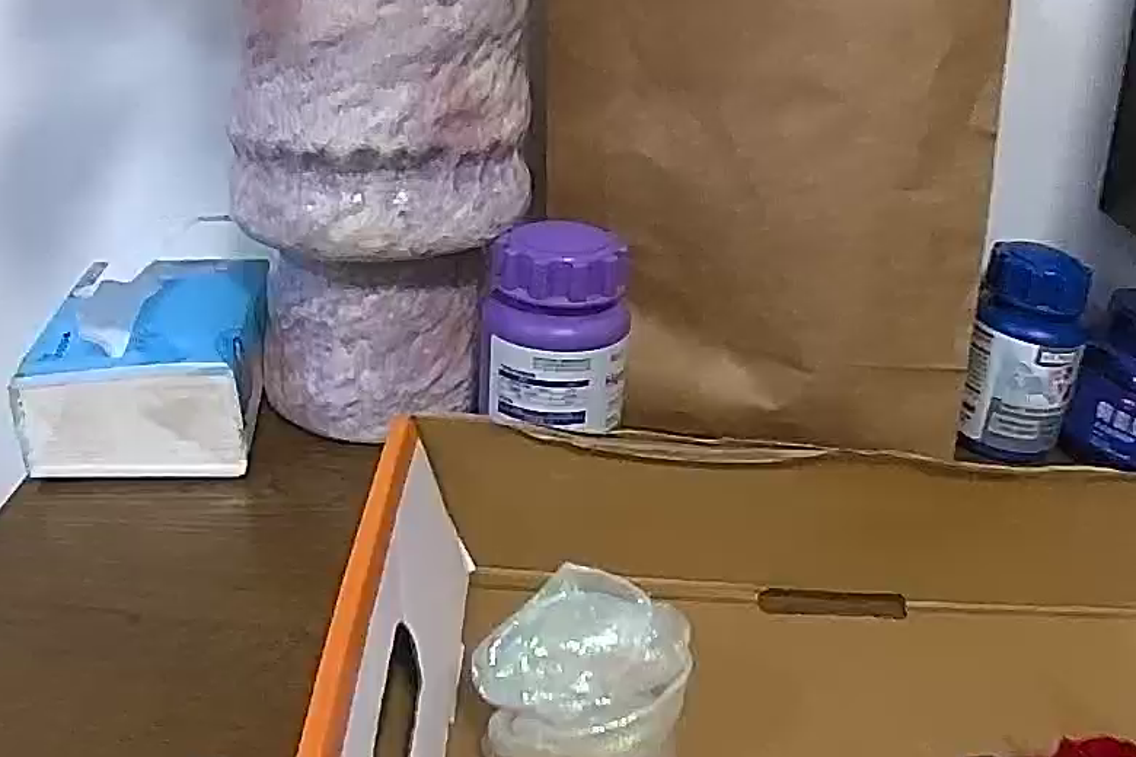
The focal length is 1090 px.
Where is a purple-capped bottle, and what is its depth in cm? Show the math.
Position in the image: (552, 366)
Endpoints: (483, 317), (629, 332)
Span in the image = sqrt((629 - 483)^2 + (332 - 317)^2) = 147 px
Physical span ≈ 6.0 cm
Depth = focal length * physical span / span in the image = 1090 * 6.0 / 147 = 44.5 cm
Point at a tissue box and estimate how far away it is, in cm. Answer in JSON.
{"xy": [140, 379], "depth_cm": 41.6}
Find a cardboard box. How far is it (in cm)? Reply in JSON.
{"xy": [893, 622], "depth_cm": 39.8}
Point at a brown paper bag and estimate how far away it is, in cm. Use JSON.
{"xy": [771, 50], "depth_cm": 41.7}
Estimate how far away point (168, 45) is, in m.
0.493
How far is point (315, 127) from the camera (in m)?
0.387
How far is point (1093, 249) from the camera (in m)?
0.523
